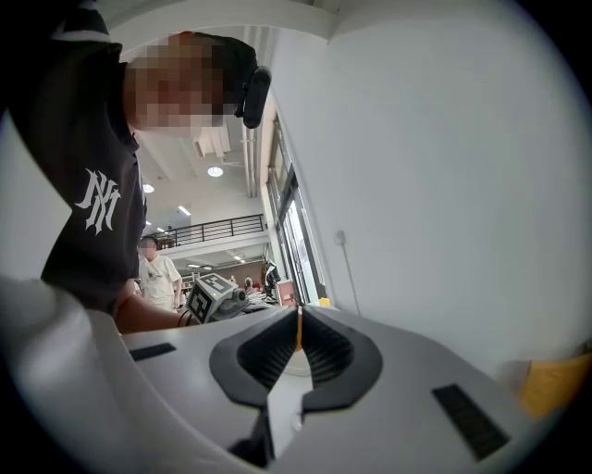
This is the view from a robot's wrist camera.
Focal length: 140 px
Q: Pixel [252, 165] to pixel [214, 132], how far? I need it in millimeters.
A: 1863 millimeters or so.
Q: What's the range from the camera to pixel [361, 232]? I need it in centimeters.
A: I'd say 78.0 centimeters.
